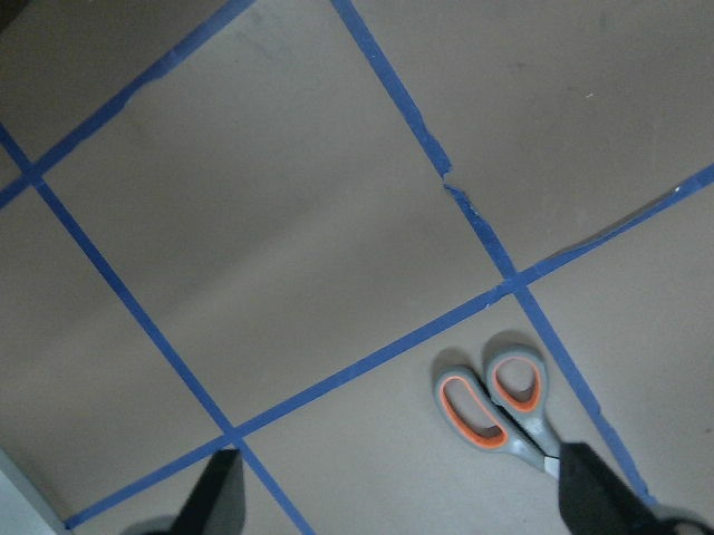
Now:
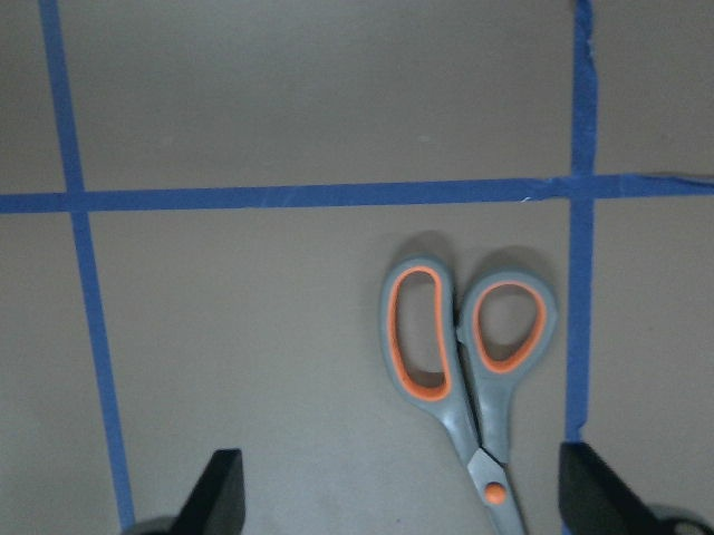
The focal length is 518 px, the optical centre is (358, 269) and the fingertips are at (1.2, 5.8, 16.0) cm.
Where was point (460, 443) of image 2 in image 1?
[532, 459]
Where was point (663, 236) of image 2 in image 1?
[578, 285]
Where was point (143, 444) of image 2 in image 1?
out of view
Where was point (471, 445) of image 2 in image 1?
[539, 457]
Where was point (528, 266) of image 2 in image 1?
[511, 343]
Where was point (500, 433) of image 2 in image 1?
[551, 441]
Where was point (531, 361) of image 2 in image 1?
[544, 393]
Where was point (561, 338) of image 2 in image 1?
[555, 369]
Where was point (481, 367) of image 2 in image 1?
[517, 412]
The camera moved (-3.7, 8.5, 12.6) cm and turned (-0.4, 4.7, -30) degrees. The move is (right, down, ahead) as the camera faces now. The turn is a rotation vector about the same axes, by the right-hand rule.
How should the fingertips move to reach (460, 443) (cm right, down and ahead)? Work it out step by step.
Same point in image 1: (532, 459)
Lens distortion: small
Corrected for the turn = (532, 459) rotated by (0.4, -4.7, 30) degrees = (373, 502)
Parallax in x = 373 - 460 = -87 px
Pixels from centre = 373 - 358 = 15 px
Depth = (focal length * move right - pixels from centre * move ahead) / parallax = (518 * (-3.7) - 15 * 12.6) / (-87) = (-1916.6 - 189) / (-87) = -2105.6 / (-87) = 24.2 cm
Right of the camera = (x - centre x) * depth / focal length = (460 - 358) * 24.2 / 518 = 4.8 cm
Down from the camera = (y - centre y) * depth / focal length = (443 - 269) * 24.2 / 518 = 8.1 cm
From the fingertips = (right, down, depth) - fingertips = (4.8, 8.1, 24.2) - (1.2, 5.8, 16.0) = (3.6, 2.3, 8.2) cm
Would the fingertips close on that exact spot? no
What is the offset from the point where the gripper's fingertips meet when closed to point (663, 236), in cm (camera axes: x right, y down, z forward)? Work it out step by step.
Same point in image 1: (578, 285)
Lens distortion: small
Corrected for the turn = (578, 285) rotated by (0.4, -4.7, 30) degrees = (496, 375)
Parallax in x = 496 - 663 = -167 px
Pixels from centre = 496 - 358 = 138 px
Depth = (focal length * move right - pixels from centre * move ahead) / parallax = (518 * (-3.7) - 138 * 12.6) / (-167) = (-1916.6 - 1738.8) / (-167) = -3655.4 / (-167) = 21.9 cm
Right of the camera = (x - centre x) * depth / focal length = (663 - 358) * 21.9 / 518 = 12.9 cm
Down from the camera = (y - centre y) * depth / focal length = (236 - 269) * 21.9 / 518 = -1.4 cm
From the fingertips = (right, down, depth) - fingertips = (12.9, -1.4, 21.9) - (1.2, 5.8, 16.0) = (11.7, -7.2, 5.9) cm
Would the fingertips close on that exact spot? no
